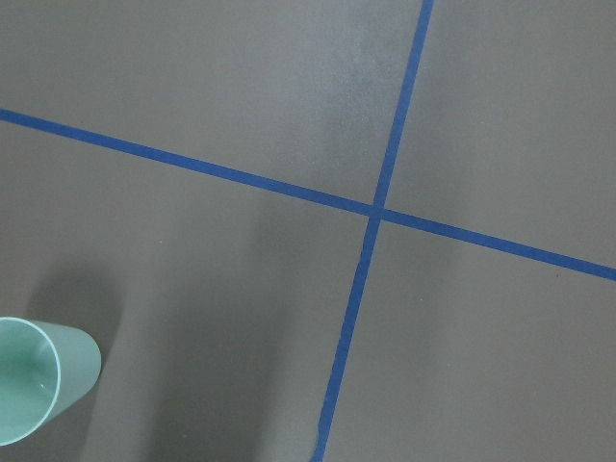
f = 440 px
How far away from the viewer does point (x=216, y=143) sit?
1) 79.5 centimeters 2) 39.3 centimeters 3) 161.0 centimeters

2)

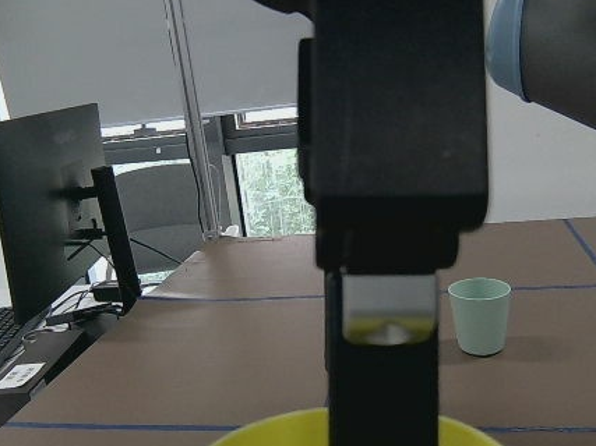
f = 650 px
How far away from the viewer does point (x=77, y=117) sit?
1) 134.4 centimeters 2) 63.7 centimeters

1)

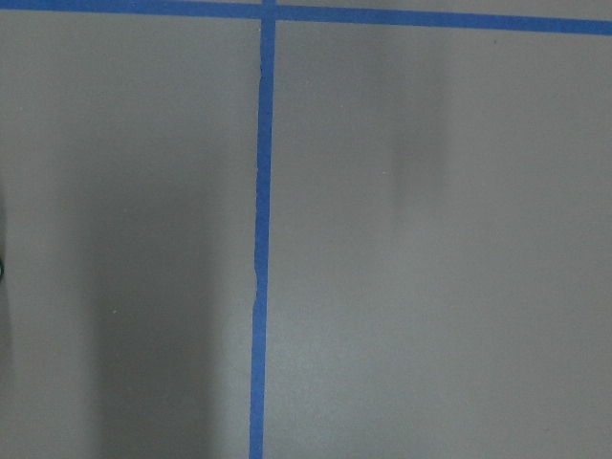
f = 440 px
How far away from the viewer does point (x=181, y=234) sit?
1) 14.9 centimeters 2) 21.7 centimeters 3) 31.8 centimeters

3)

